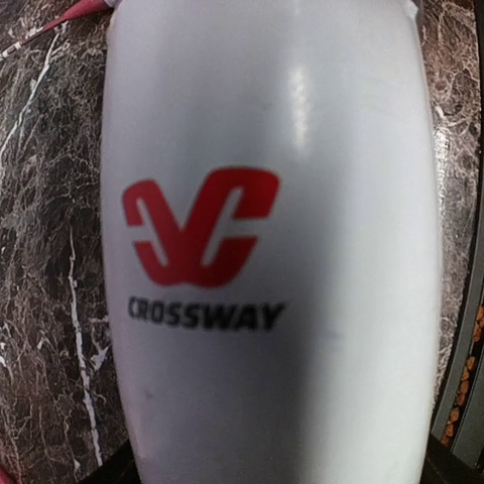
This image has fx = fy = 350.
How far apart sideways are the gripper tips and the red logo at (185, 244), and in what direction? 0.015 meters to the left
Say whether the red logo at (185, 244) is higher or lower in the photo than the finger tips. higher
